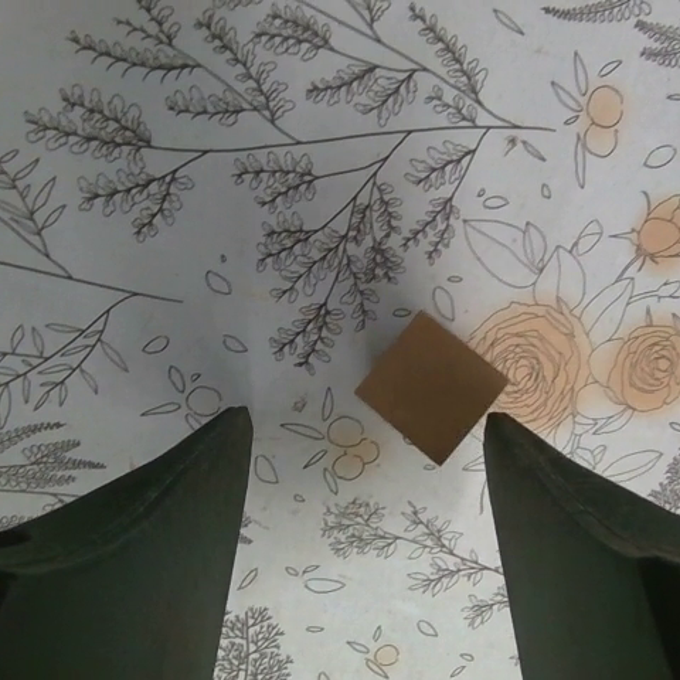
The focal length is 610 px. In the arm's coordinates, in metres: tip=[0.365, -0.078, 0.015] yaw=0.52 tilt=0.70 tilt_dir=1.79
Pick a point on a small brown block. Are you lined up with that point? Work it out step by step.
Small brown block: at (432, 386)
Spot straight below the gripper: (361, 409)
Gap right in the image ≈ 0.014 m
Gap up in the image ≈ 0.009 m
Image right, in the arm's axes = (cos(yaw), sin(yaw)) = (cos(0.52), sin(0.52)) = (0.868, 0.497)
Image up, in the arm's axes = (-sin(yaw), cos(yaw)) = (-0.497, 0.868)
Move = gap right * image right + gap up * image up = 0.014 * (0.868, 0.497) + 0.009 * (-0.497, 0.868) = (0.008, 0.015) m
New position = tip + move = (0.365, -0.078) + (0.008, 0.015) = (0.373, -0.063) m
Length of the move = sqrt(0.008^2 + 0.015^2) = 0.017 m
Lined up (within 0.02 m)? 0.017 < 0.02, so yes
